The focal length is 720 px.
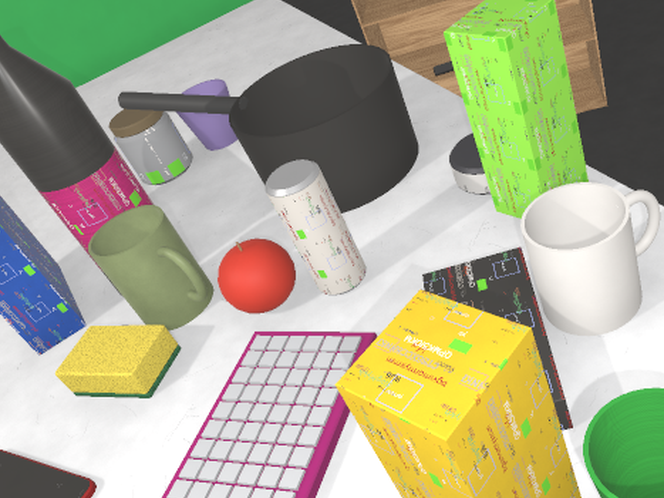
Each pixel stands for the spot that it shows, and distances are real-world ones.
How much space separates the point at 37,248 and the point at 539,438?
0.714m

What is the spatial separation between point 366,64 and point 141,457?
52.1 cm

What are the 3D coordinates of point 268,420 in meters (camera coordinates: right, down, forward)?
(-0.051, 0.142, 0.609)

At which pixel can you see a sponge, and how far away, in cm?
(120, 362), 71.3 cm

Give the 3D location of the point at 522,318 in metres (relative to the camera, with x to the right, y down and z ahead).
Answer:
(0.152, 0.055, 0.557)

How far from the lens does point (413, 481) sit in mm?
372

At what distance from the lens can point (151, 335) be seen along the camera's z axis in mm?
727

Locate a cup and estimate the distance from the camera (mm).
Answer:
[663,471], 422 mm

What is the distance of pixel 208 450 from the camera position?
61.0 cm

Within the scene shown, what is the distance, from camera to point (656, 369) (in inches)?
20.27

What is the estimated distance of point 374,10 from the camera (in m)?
2.444

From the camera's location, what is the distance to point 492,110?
630mm

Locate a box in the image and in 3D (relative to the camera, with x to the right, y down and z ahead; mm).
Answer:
[518,98], at (158, -128, 595)

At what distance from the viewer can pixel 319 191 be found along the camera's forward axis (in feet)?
2.153

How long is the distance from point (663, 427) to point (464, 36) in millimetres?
355

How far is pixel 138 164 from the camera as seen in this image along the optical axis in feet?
3.388
